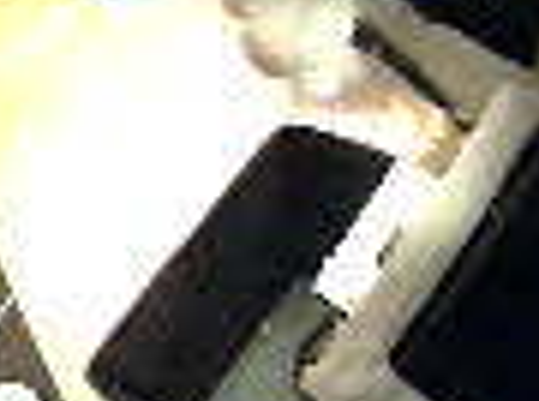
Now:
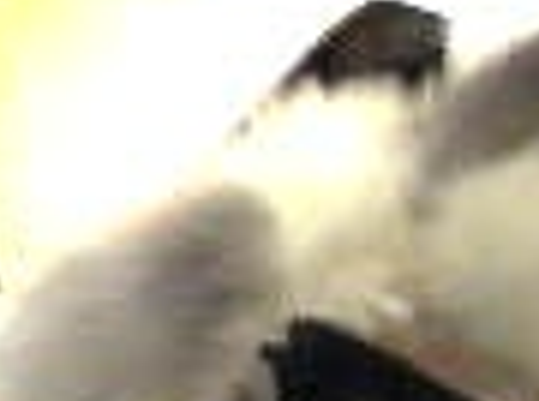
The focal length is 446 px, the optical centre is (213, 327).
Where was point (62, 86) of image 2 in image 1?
[69, 169]
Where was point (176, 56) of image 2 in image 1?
[159, 143]
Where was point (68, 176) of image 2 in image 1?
[82, 238]
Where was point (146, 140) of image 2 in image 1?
[141, 209]
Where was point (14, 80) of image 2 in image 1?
[26, 164]
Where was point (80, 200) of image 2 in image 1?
[93, 256]
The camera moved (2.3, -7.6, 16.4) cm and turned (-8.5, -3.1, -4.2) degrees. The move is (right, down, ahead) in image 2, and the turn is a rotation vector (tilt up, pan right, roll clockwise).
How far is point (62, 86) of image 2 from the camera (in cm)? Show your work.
Match in image 1: (69, 169)
Lens distortion: too large to triangulate
Depth by eye: about 63.3 cm
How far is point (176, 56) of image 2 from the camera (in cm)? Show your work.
Match in image 1: (159, 143)
Lens distortion: too large to triangulate
Depth by eye: about 58.5 cm
